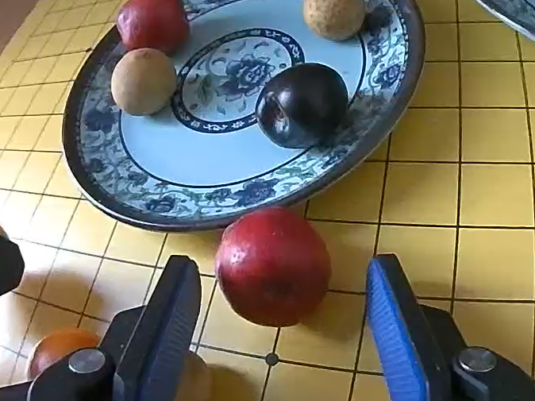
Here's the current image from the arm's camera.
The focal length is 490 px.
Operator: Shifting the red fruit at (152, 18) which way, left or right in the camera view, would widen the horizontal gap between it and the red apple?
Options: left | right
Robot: left
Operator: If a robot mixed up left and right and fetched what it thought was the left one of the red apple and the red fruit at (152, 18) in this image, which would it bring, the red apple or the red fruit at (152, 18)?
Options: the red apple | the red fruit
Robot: the red apple
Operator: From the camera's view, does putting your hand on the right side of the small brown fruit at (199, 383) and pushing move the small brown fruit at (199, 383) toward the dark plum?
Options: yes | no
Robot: no
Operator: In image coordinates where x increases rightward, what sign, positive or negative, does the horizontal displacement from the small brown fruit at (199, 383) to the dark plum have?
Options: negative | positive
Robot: positive
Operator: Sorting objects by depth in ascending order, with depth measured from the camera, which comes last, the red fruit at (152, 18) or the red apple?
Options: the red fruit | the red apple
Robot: the red fruit
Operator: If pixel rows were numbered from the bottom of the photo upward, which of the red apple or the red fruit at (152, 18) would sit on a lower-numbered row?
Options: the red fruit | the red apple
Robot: the red apple
